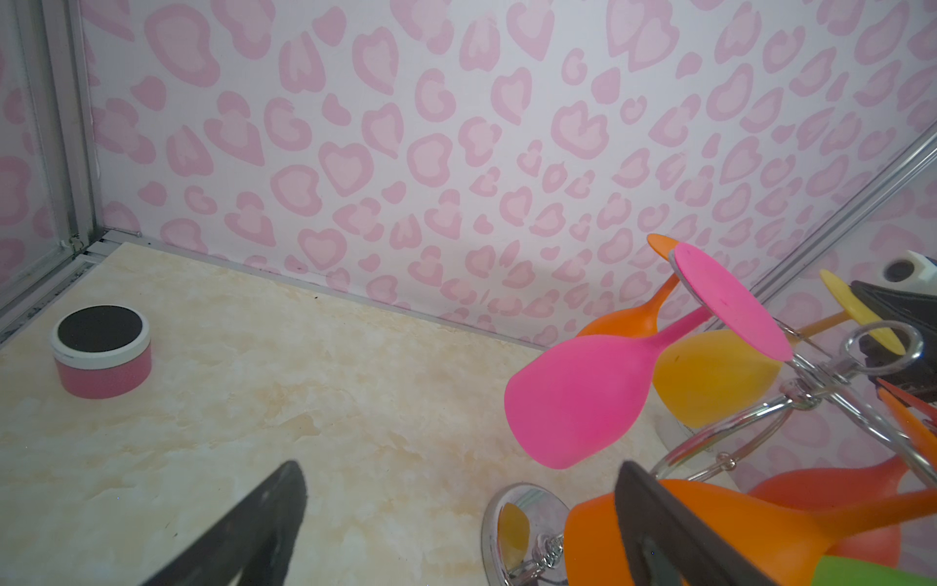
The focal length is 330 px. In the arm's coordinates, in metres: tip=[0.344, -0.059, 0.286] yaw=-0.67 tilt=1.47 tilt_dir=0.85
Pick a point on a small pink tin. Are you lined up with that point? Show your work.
Small pink tin: pixel (99, 338)
Spot straight below the gripper: below the picture
Error right in the picture: about -0.238 m
Error up in the picture: about 0.173 m
Picture right, in the arm's axes = (cos(yaw), sin(yaw)) = (cos(-0.67), sin(-0.67)) = (0.784, -0.621)
Picture up, in the arm's axes = (-sin(yaw), cos(yaw)) = (0.621, 0.784)
Move = error right * picture right + error up * picture up = -0.238 * (0.784, -0.621) + 0.173 * (0.621, 0.784) = (-0.079, 0.283) m
New position = tip + move = (0.344, -0.059) + (-0.079, 0.283) = (0.265, 0.224) m
Distance to move = sqrt((-0.079)^2 + 0.283^2) = 0.294 m
Lined up (within 0.02 m)? 0.294 >= 0.02, so no
